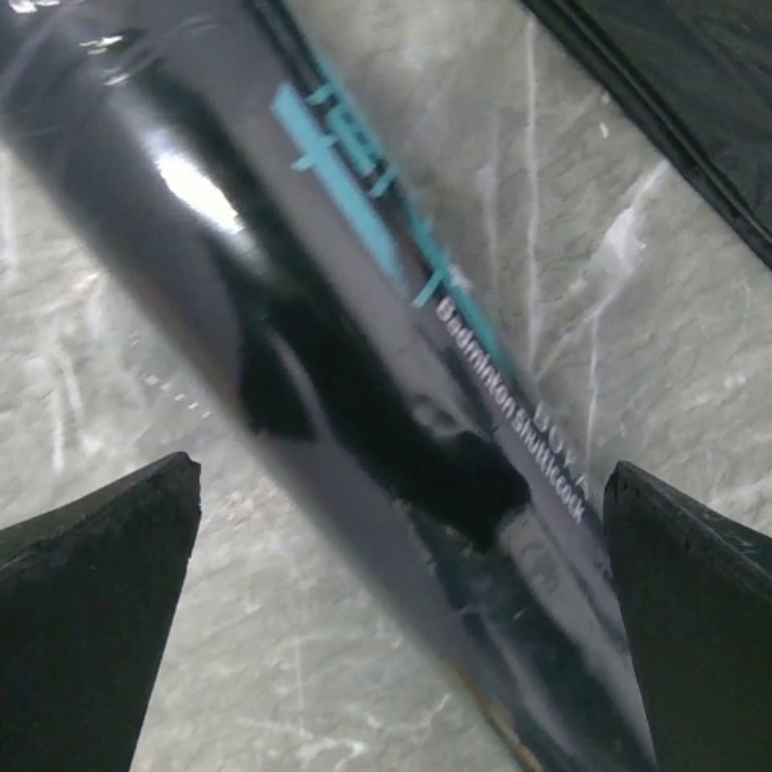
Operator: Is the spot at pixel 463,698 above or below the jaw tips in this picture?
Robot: below
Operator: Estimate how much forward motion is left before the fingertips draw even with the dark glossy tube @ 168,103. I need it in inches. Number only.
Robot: 1.5
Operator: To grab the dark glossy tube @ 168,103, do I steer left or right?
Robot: left
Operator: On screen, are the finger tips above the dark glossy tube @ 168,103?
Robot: no
